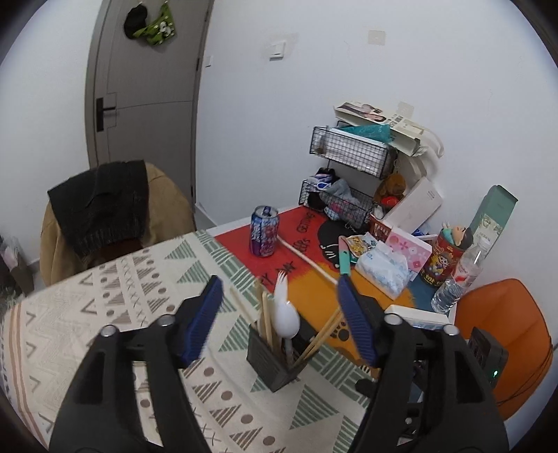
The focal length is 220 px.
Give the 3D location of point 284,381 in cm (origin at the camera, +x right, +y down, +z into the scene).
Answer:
(0.8, 20.1, 21.9)

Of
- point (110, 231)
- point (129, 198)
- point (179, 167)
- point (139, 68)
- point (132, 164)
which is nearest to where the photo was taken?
point (110, 231)

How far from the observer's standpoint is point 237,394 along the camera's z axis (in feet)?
0.77

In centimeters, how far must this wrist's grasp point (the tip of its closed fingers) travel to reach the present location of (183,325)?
6.8

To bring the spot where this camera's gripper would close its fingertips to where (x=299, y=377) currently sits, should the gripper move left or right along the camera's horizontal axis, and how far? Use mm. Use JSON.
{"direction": "right", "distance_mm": 33}

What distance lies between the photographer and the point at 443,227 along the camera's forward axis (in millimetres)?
482

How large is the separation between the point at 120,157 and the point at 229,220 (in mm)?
969

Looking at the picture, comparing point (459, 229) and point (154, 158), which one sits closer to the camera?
point (459, 229)

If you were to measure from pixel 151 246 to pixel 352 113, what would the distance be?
2.225 feet

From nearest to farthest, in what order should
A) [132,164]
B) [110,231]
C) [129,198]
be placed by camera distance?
[110,231] < [129,198] < [132,164]

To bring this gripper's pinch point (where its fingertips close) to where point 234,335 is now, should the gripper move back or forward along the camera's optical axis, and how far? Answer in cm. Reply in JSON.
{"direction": "forward", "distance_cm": 19.2}

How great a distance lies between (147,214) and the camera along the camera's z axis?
50.2 cm

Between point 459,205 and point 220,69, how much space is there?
1475 mm

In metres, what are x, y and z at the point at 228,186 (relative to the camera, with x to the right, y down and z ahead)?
(-0.341, -0.253, 1.410)

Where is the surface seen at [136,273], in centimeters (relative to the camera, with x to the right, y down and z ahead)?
(-31.1, 10.9, 38.4)

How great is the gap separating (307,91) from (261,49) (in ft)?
1.37

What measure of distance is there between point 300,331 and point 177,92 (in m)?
1.70

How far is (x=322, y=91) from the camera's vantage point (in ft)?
2.38

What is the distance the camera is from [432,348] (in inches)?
2.45

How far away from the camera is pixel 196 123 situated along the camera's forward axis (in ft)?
4.94

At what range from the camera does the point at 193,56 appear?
115.0 centimetres

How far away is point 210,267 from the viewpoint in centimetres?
44.5

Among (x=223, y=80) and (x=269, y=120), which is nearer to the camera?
(x=269, y=120)

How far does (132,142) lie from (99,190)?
111.7 centimetres

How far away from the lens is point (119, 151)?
3.780ft

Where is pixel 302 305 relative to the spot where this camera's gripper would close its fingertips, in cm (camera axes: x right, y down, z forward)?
(4.8, 13.2, 28.2)

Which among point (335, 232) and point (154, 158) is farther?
point (154, 158)
